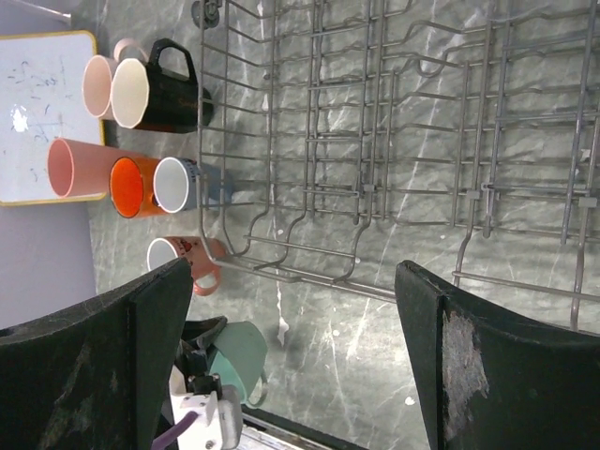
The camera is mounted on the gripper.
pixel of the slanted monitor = can't see any slanted monitor
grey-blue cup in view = yes
